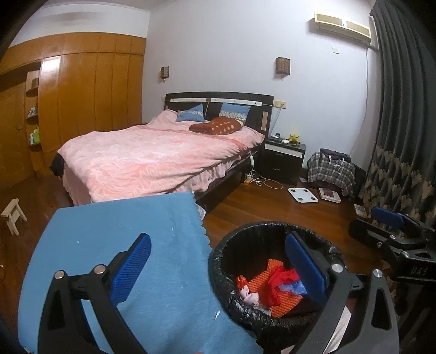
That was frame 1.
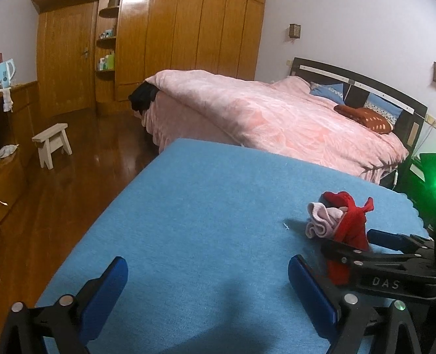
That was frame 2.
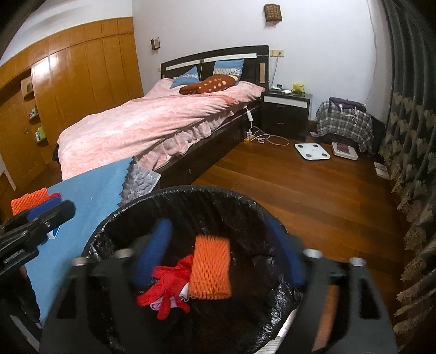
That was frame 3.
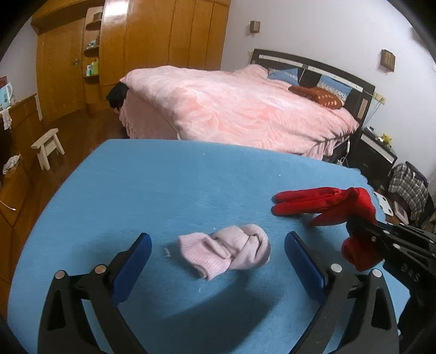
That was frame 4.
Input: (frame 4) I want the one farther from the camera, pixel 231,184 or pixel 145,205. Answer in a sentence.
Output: For pixel 231,184 versus pixel 145,205, the deeper object is pixel 231,184.
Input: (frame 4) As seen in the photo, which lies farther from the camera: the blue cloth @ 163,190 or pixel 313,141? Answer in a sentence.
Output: Between the blue cloth @ 163,190 and pixel 313,141, the object deeper in the scene is pixel 313,141.
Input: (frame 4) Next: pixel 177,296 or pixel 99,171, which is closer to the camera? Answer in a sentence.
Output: Of pixel 177,296 and pixel 99,171, the shallower in depth is pixel 177,296.
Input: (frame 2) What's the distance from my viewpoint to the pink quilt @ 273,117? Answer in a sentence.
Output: The depth at the pink quilt @ 273,117 is 0.53 metres.
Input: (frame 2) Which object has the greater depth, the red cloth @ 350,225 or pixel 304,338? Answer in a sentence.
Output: Comparing the red cloth @ 350,225 with pixel 304,338, the object at greater depth is the red cloth @ 350,225.
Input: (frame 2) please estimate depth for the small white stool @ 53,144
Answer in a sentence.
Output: Along the camera's viewing axis, the small white stool @ 53,144 is 1.12 metres out.
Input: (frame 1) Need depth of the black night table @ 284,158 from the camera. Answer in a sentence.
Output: From where the picture was taken, the black night table @ 284,158 is about 1.77 metres away.
